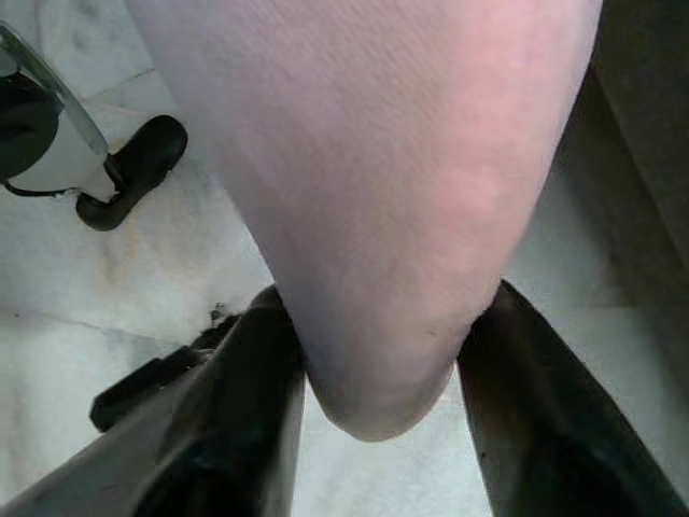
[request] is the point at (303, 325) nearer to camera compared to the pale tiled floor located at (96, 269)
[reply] Yes.
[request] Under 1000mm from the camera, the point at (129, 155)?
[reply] Yes.
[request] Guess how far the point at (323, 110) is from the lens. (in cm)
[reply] 5.3cm.
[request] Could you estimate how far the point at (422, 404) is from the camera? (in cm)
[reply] 8.5cm.
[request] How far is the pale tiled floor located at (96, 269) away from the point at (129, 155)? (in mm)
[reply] 168mm.
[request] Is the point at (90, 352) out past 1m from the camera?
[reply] No.
